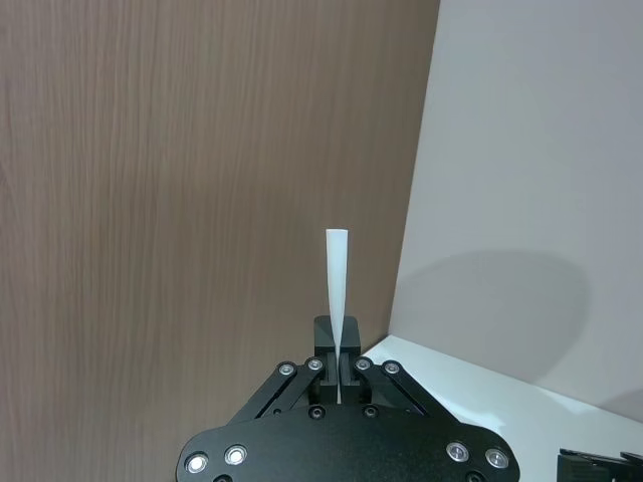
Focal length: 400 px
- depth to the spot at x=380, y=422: 136 millimetres.
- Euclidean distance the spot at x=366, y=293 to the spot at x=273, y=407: 562 millimetres.
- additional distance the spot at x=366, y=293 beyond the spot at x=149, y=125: 407 millimetres.
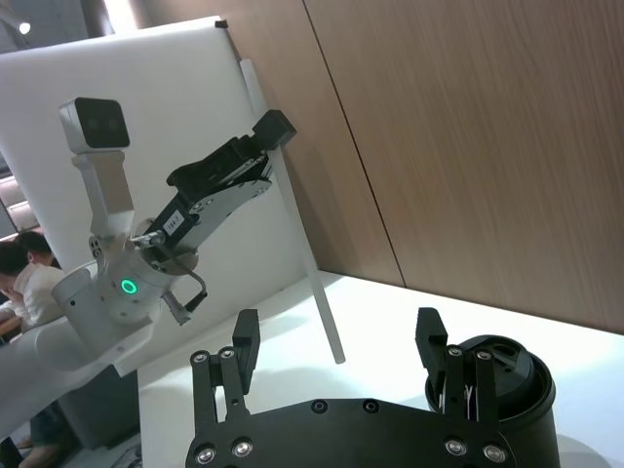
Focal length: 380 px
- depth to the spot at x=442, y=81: 460 millimetres.
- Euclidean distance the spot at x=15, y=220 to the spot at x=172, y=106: 2982 millimetres.
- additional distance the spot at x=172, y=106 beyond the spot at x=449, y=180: 300 millimetres.
